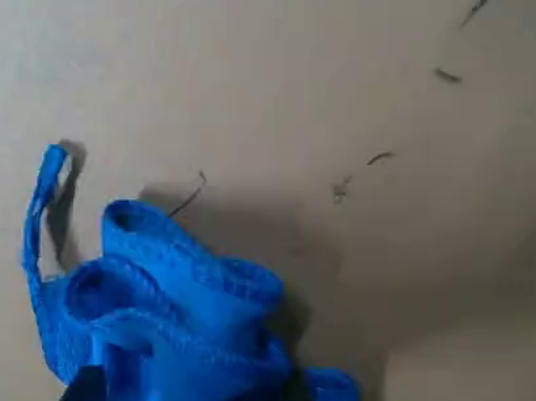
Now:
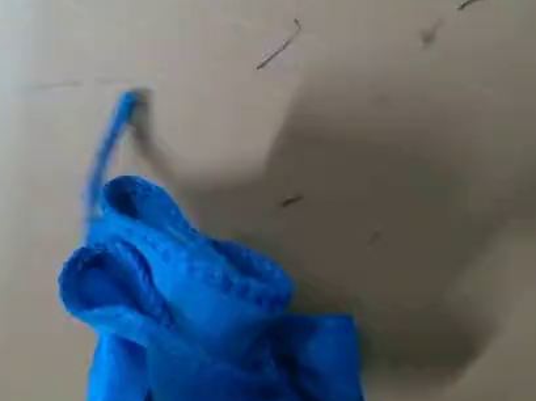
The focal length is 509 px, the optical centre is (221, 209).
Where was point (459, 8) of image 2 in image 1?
[367, 163]
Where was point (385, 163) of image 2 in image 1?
[307, 314]
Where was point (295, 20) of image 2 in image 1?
[200, 172]
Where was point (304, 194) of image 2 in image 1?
hidden
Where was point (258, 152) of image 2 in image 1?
hidden
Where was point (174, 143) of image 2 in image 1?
hidden
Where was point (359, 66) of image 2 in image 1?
[271, 218]
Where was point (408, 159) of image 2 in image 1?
[330, 310]
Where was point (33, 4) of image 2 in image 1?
out of view
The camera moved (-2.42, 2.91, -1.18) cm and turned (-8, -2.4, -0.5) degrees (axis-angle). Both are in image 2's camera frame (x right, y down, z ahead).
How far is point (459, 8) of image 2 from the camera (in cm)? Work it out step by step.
Same point in image 1: (367, 163)
Lens distortion: small
Without the rotation = (367, 163) rotated by (8, 2.4, 0.5) degrees = (395, 90)
Parallax in y = 90 - 8 = 82 px
Pixels from centre = 90 - 209 = -119 px
Depth = (focal length · move down - pixels from centre · move ahead) / parallax = (509 · 2.91 - (-119) · (-1.18)) / 82 = (1481.19 - 140.42) / 82 = 1340.77 / 82 = 16.4 cm
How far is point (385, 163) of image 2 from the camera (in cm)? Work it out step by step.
Same point in image 1: (307, 314)
Lens distortion: small
Without the rotation = (307, 314) rotated by (8, 2.4, 0.5) degrees = (327, 243)
Parallax in y = 243 - 163 = 80 px
Pixels from centre = 243 - 209 = 34 px
Depth = (focal length · move down - pixels from centre · move ahead) / parallax = (509 · 2.91 - 34 · (-1.18)) / 80 = (1481.19 - (-40.12)) / 80 = 1521.31 / 80 = 19.0 cm
